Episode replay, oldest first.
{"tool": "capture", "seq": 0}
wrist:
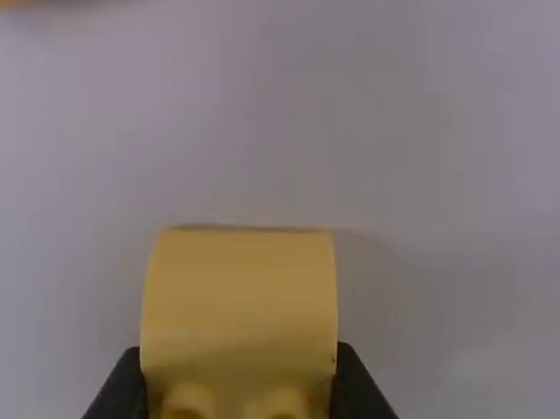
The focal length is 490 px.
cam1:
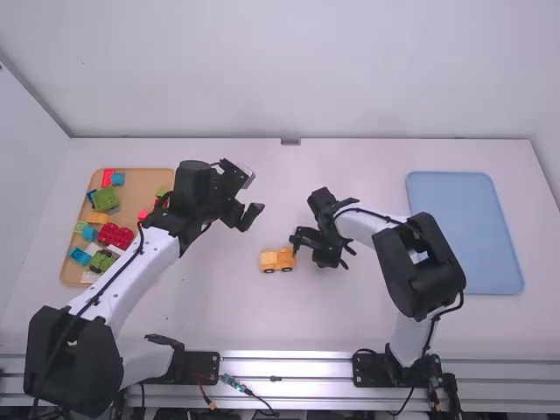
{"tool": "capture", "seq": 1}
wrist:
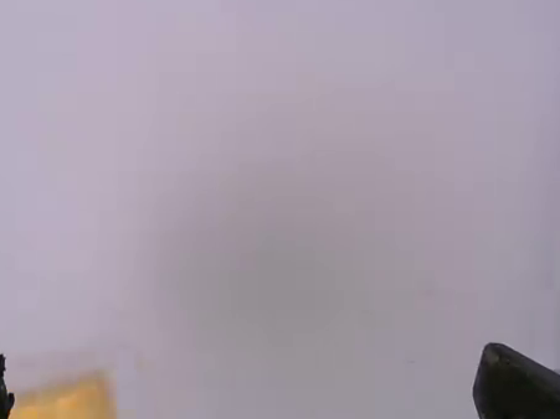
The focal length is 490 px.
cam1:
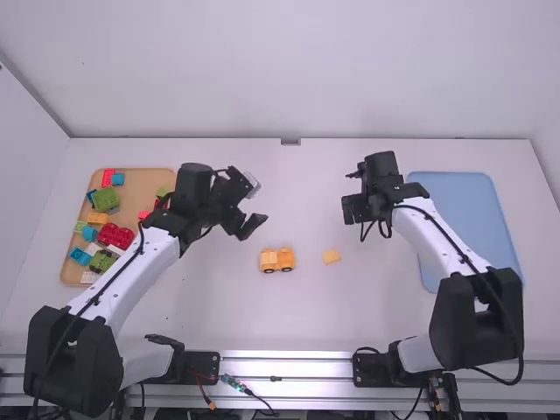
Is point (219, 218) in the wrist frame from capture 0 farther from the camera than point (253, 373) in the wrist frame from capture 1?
no
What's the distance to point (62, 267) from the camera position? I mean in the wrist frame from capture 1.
21.4 centimeters
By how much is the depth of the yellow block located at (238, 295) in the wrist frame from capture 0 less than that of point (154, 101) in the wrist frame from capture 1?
13.9 centimeters
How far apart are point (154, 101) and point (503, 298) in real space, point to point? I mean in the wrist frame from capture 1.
18.6 centimeters
